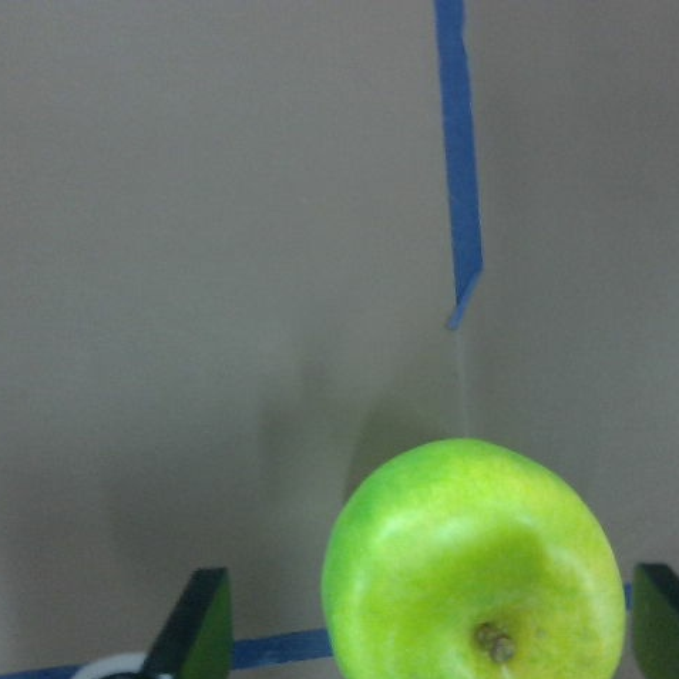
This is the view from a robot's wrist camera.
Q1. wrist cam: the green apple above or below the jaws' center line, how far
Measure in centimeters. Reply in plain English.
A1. Nudge it 0.6 cm up.

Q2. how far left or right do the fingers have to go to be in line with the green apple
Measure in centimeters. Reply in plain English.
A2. Something like 1.0 cm right.

